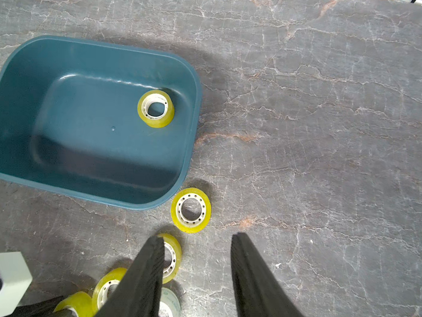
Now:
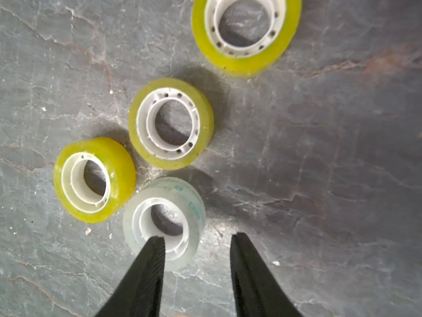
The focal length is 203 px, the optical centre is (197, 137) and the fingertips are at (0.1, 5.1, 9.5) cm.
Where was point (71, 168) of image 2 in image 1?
[103, 291]
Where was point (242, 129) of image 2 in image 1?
[195, 256]
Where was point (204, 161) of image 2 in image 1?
[178, 275]
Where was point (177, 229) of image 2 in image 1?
out of view
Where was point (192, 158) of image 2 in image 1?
[173, 275]
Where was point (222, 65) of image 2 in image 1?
[183, 228]
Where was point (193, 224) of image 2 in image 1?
[174, 314]
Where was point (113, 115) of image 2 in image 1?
[127, 253]
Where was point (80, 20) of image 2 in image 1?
[112, 203]
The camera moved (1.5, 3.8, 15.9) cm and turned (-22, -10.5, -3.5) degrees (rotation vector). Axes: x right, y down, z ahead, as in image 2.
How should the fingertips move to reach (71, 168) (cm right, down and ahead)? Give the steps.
In image 1: (103, 291)
Lens distortion: small
Corrected for the turn = (103, 291) rotated by (22, 10.5, 3.5) degrees = (152, 184)
Disparity in x = 152 - 71 = 81 px
Pixels from centre = 152 - 197 = -45 px
Depth = (focal length · move right - pixels from centre · move ahead) / disparity = (203 · 1.5 - (-45) · 15.9) / 81 = (304.5 - (-715.5)) / 81 = 1020 / 81 = 12.6 cm
Right of the camera = (x - centre x) · depth / focal length = (71 - 197) · 12.6 / 203 = -7.8 cm
Down from the camera = (y - centre y) · depth / focal length = (168 - 137) · 12.6 / 203 = 1.9 cm
From the fingertips = (right, down, depth) - fingertips = (-7.8, 1.9, 12.6) - (0.1, 5.1, 9.5) = (-7.9, -3.2, 3.1) cm
Between the fingers? no
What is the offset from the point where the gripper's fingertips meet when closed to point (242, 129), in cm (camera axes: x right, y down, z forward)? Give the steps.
In image 1: (195, 256)
Lens distortion: small, but non-square pixels can throw off triangulation
Depth ≈ 11.5 cm
Right of the camera = (x - centre x) · depth / focal length = (242 - 197) · 11.5 / 203 = 2.5 cm
Down from the camera = (y - centre y) · depth / focal length = (129 - 137) · 11.5 / 203 = -0.5 cm
From the fingertips = (right, down, depth) - fingertips = (2.5, -0.5, 11.5) - (0.1, 5.1, 9.5) = (2.4, -5.6, 2.0) cm
Between the fingers? no
